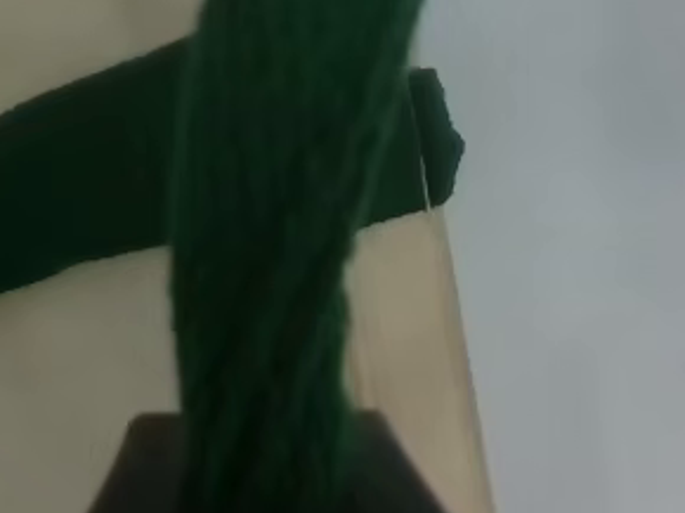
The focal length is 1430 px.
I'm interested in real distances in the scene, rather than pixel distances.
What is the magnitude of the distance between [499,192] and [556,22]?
6.4 centimetres

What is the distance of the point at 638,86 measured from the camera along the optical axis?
1.645 feet

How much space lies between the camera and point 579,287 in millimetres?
487

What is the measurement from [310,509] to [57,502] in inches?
13.44

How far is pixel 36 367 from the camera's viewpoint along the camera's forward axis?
422 mm

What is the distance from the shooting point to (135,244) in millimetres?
407

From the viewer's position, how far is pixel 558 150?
1.611 ft

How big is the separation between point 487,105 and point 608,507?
13.5 cm

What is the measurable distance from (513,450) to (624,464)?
0.037 m

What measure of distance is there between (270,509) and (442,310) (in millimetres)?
382

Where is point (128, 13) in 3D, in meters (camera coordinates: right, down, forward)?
(-0.065, -0.074, 0.429)

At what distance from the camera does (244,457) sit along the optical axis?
0.093 metres

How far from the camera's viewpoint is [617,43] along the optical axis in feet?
1.645

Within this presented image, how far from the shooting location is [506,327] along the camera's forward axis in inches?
18.84

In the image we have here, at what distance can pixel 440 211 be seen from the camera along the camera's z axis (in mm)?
477

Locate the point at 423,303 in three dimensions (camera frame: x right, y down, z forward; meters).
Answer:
(0.026, 0.015, 0.471)

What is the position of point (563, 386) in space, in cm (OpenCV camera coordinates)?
(7.1, 4.2, 48.1)

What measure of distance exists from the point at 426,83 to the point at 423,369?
0.308 ft
